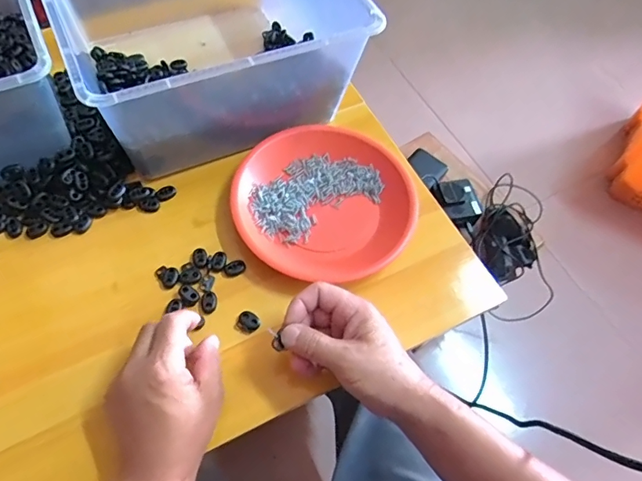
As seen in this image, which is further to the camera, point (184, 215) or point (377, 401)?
point (184, 215)

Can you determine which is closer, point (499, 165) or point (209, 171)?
point (209, 171)

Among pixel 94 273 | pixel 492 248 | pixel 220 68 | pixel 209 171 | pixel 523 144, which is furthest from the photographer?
pixel 523 144

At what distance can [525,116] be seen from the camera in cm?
153.3

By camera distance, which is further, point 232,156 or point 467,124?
point 467,124

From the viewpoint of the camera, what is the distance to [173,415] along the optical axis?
33.3 centimetres

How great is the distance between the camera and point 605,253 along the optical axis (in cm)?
121.8

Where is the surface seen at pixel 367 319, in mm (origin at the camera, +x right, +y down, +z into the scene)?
(38, 65, 377)

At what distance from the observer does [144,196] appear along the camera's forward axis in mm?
488

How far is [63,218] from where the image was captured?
466mm

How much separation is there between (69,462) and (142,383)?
0.387ft

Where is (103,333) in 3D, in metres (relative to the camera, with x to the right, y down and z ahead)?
(-0.210, 0.090, 0.430)

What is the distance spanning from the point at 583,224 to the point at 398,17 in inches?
43.41

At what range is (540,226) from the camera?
1289mm

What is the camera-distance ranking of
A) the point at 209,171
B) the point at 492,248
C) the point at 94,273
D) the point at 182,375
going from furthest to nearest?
the point at 492,248, the point at 209,171, the point at 94,273, the point at 182,375

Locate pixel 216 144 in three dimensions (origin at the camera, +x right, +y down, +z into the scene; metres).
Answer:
(-0.116, -0.107, 0.500)

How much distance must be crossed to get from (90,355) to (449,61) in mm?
1671

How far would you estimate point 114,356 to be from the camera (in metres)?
0.42

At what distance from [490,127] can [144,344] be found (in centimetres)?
158.7

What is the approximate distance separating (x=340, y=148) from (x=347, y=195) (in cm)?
6.0

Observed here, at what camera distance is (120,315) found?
438mm

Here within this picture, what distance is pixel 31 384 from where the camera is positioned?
40.0 cm

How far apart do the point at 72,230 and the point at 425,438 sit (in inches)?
15.58
